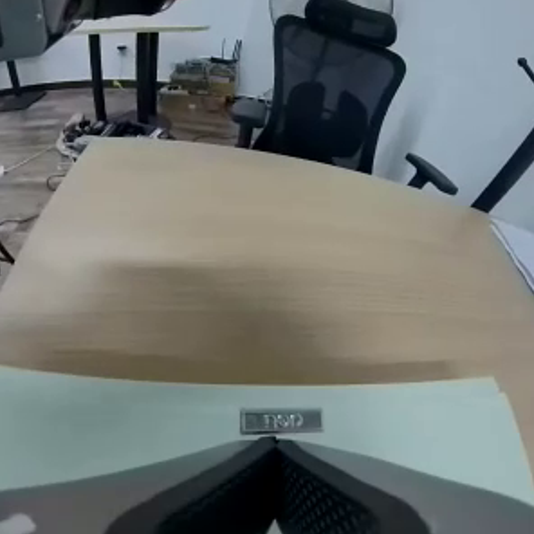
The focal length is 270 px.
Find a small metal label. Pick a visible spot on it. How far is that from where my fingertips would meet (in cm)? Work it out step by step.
Where the fingertips would meet: at (257, 436), depth ≈ 10.7 cm
Small metal label: at (282, 423), depth ≈ 11.7 cm
Forward = object depth - fingertip depth = 11.7 - 10.7 = 1.0 cm
Right of the fingertips ≈ 1.1 cm
Down from the fingertips ≈ -0.1 cm
Straight-line distance = √(forward² + right² + down²) = √(1.0² + 1.1² + (-0.1)²) = 1.5 cm
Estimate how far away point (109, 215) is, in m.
0.224
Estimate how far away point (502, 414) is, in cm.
14.1
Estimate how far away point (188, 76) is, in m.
1.894
